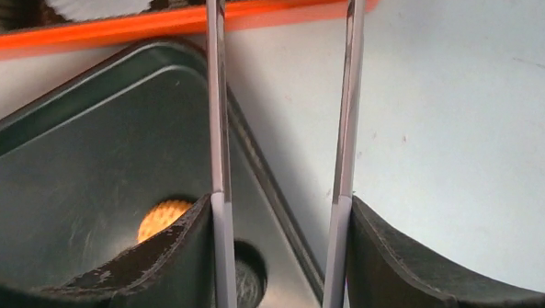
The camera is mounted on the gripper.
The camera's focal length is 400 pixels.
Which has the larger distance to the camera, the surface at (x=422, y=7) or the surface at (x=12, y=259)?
The surface at (x=12, y=259)
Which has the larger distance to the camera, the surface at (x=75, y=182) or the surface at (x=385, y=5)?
The surface at (x=75, y=182)
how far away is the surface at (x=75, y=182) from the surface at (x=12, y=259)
Approx. 8.0 centimetres
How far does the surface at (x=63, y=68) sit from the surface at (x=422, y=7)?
Approx. 22.8 centimetres
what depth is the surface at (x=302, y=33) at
Approx. 24.0 centimetres
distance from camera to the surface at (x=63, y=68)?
Approx. 26.2 centimetres
